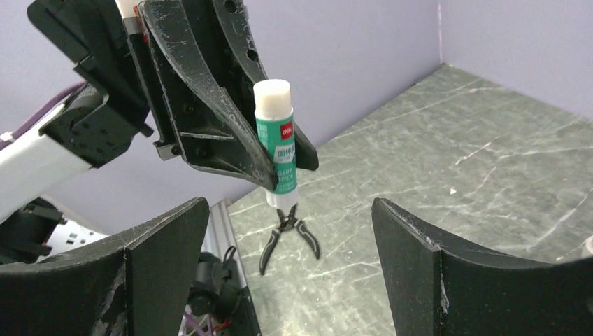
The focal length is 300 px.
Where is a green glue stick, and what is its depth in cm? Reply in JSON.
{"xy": [273, 89], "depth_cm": 14.6}
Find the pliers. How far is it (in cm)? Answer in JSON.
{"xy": [291, 222], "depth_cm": 67.1}
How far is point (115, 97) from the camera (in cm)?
25.9
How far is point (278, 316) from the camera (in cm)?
54.5
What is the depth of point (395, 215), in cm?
11.4
